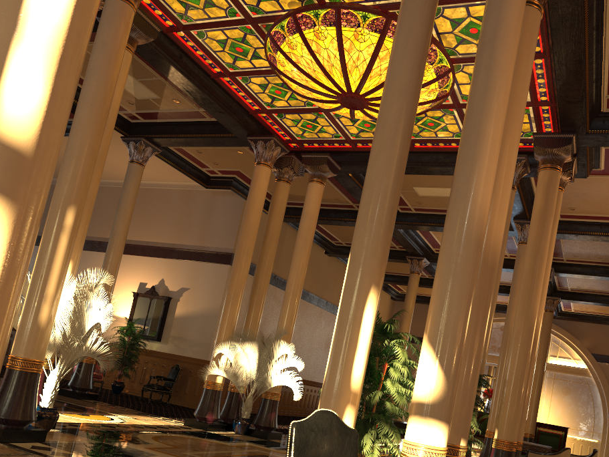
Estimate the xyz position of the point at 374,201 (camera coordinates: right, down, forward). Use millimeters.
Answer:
(616, -235, 5225)

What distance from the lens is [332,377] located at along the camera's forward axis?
4.85 metres

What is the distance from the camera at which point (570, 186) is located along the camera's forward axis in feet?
39.2

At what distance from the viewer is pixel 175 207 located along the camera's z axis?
17.8 metres

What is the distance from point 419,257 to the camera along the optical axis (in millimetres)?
18656

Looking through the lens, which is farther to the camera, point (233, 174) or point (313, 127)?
point (233, 174)

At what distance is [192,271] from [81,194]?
969 cm

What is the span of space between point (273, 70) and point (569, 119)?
15.6ft

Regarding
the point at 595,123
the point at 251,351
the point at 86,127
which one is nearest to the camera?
the point at 86,127

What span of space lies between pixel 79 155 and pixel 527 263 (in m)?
6.61

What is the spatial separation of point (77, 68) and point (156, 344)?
15080mm

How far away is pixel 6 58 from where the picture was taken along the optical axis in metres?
2.15

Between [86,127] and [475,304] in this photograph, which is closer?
[475,304]

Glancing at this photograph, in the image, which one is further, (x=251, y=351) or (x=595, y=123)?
(x=251, y=351)

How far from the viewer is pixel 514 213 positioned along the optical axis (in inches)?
521

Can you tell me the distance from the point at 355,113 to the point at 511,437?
228 inches

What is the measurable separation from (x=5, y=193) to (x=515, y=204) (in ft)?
39.6

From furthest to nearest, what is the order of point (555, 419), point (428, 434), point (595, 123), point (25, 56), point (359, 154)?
point (555, 419)
point (359, 154)
point (595, 123)
point (428, 434)
point (25, 56)

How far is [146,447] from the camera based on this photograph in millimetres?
7502

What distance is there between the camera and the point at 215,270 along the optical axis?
16.4 metres

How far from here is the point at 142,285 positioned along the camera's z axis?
1745cm

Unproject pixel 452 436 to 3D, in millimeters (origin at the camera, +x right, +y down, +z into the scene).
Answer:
(1376, 1886, 5005)

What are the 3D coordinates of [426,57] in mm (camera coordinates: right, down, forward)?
(1121, -1576, 5667)
